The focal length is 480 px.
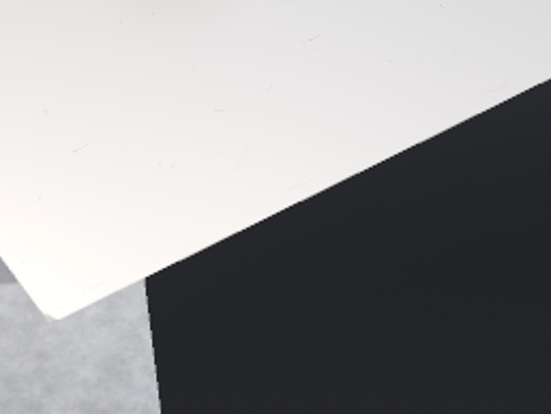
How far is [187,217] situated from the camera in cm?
43.5

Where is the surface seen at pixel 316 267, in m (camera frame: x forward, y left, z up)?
(0.879, -0.073, -0.113)

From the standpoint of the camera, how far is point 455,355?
589 mm

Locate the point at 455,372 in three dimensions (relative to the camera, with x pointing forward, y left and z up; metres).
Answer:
(0.565, -0.212, -0.198)

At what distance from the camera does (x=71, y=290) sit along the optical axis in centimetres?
42.1

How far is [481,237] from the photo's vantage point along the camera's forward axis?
2.581ft

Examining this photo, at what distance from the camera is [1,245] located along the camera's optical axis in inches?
15.43

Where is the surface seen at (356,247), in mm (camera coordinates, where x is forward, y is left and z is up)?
(889, -148, -79)

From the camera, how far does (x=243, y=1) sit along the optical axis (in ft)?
1.31

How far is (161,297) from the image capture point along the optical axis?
98.7 cm

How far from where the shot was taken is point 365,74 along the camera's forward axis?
1.468 ft

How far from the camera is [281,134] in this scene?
1.442ft
